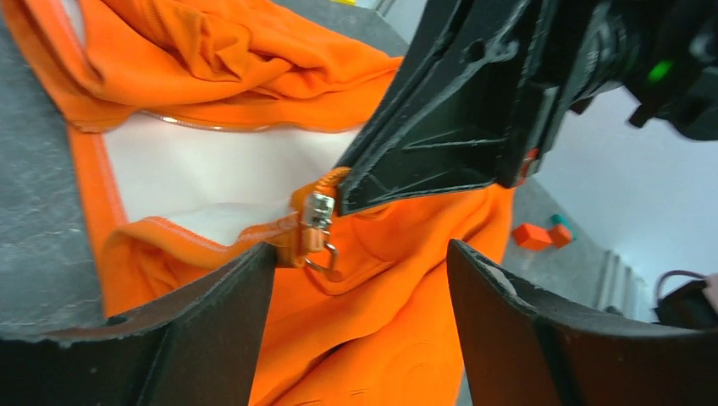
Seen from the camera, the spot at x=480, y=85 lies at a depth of 16 centimetres.
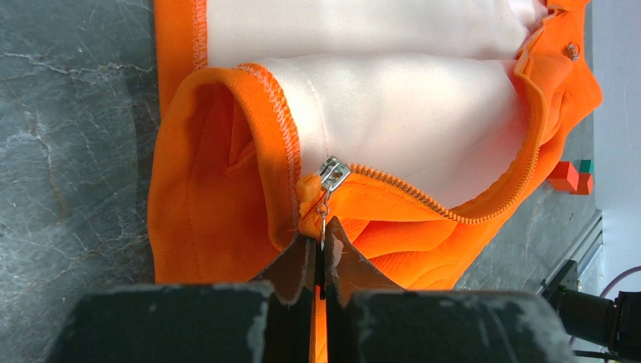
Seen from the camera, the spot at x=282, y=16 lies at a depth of 18 centimetres.
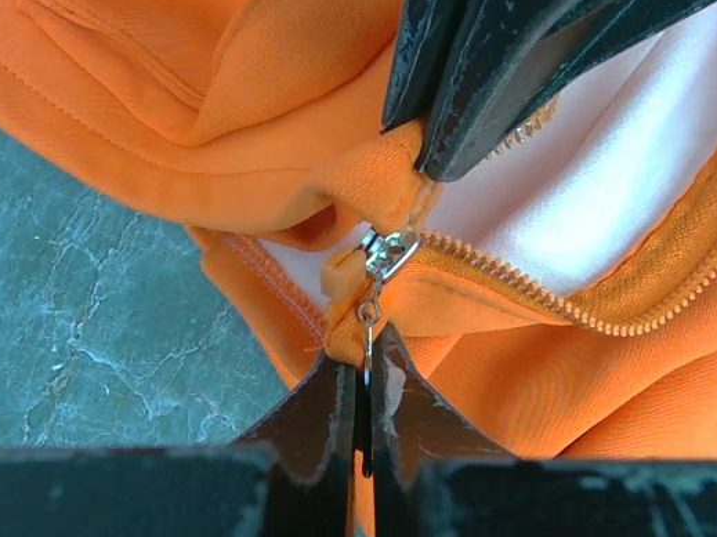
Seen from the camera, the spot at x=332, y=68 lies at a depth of 14 centimetres.
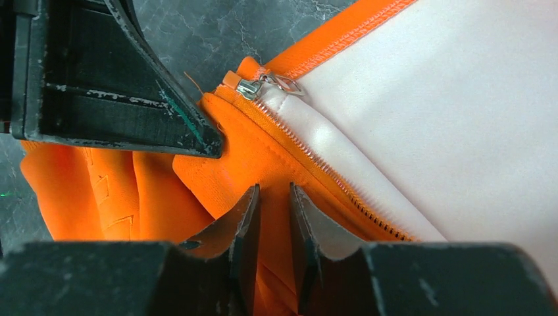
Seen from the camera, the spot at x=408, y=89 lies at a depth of 15 centimetres.
